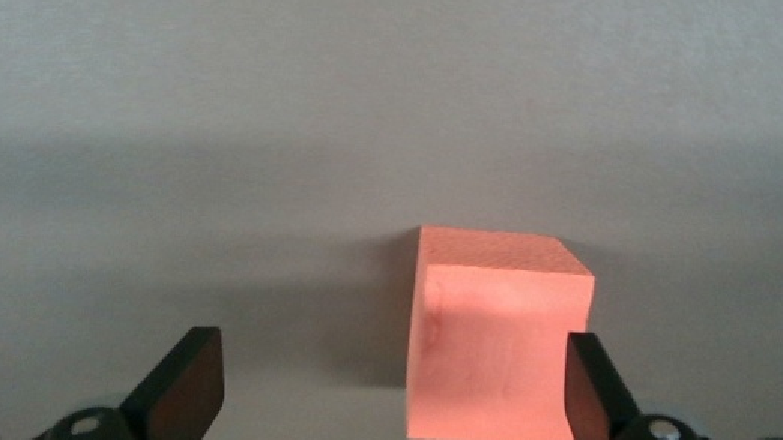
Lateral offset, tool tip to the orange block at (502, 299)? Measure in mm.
From here, 34 millimetres to the right.

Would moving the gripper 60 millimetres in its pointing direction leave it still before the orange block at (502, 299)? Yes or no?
no

